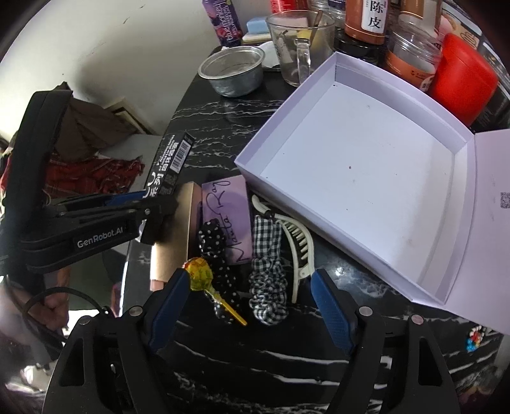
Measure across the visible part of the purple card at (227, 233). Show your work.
True size ≈ 8.8 cm
Edge pixels: (222, 179), (231, 264)
Size in pixels = √((231 − 222)² + (264 − 179)²) = 85 px
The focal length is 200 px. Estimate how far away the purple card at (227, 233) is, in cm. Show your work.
Depth = focal length × true size ÷ size in pixels = 200 × 8.8 ÷ 85 = 20.7 cm
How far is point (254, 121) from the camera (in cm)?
23.8
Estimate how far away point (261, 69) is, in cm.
22.0
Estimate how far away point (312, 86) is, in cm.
18.4
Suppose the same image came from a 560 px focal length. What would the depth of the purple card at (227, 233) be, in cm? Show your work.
Depth = focal length × true size ÷ size in pixels = 560 × 8.8 ÷ 85 = 58.0 cm
